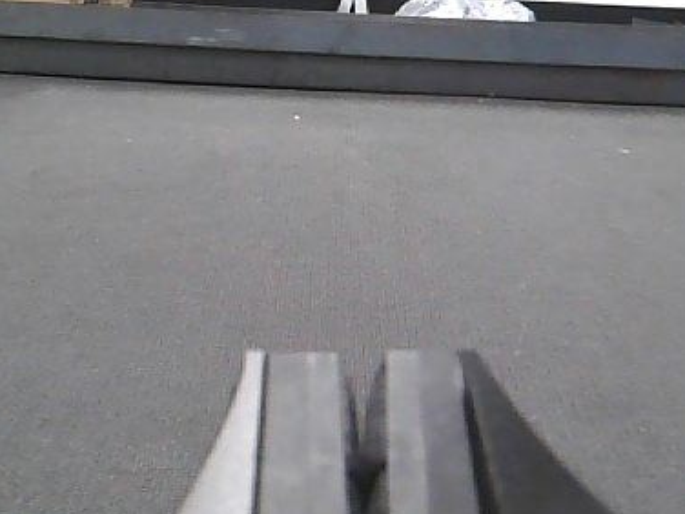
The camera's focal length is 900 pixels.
Looking at this photo, what's the depth of the surface at column 42, row 31?
A. 0.46 metres
B. 0.94 metres

B

Which is farther out, the surface at column 538, row 318 or the surface at column 352, row 112?
A. the surface at column 352, row 112
B. the surface at column 538, row 318

A

depth from camera for the surface at column 28, row 77
A. 1.53 metres
B. 0.60 metres
C. 2.46 metres
D. 0.96 metres

D

How far is the surface at column 42, row 31 to the surface at column 186, row 157?
A. 0.32 metres
B. 0.08 metres
C. 0.16 metres
D. 0.65 metres

A

The surface at column 394, row 130 is how far from the camera?
A. 0.08 metres
B. 0.81 metres
C. 0.17 metres
D. 0.37 metres

B

Has the surface at column 186, row 157 got more than 1 metre of space between it and the camera?
A. Yes
B. No

B

